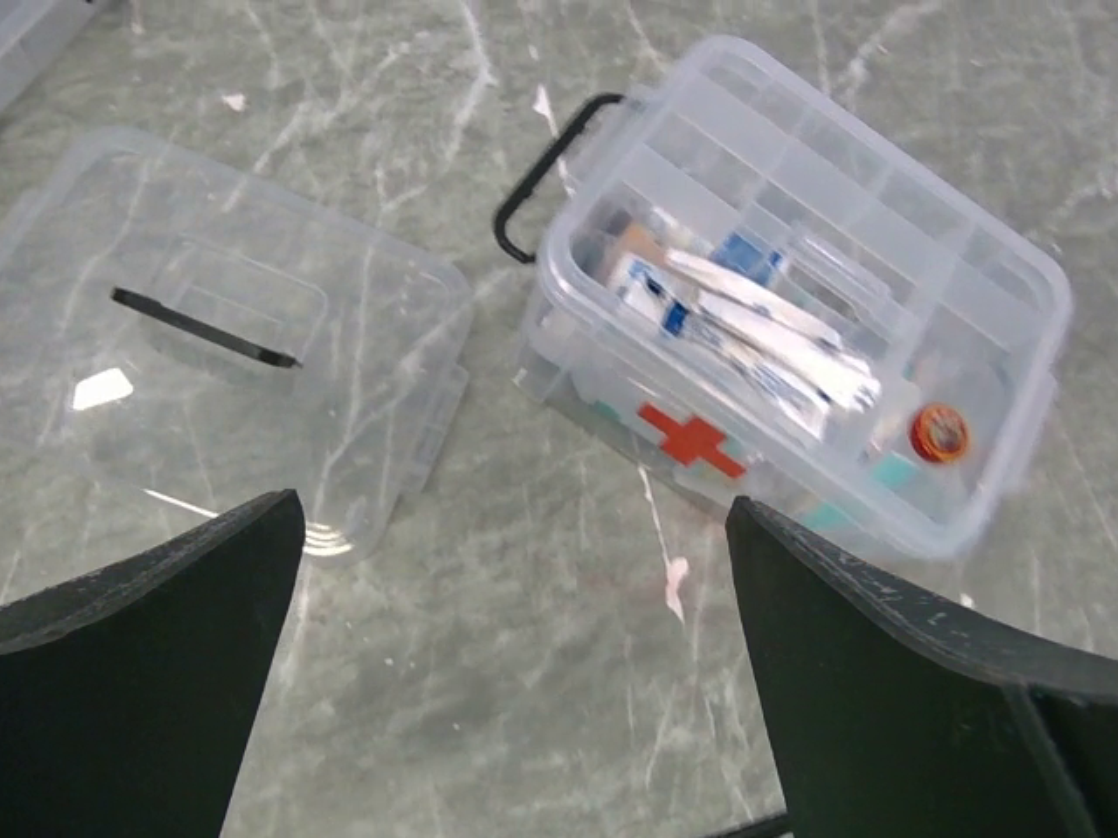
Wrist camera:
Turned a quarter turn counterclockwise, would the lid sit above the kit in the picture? no
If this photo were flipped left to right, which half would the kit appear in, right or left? left
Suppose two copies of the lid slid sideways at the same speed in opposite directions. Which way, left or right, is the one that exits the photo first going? left
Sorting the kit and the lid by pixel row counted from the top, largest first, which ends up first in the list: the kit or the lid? the lid
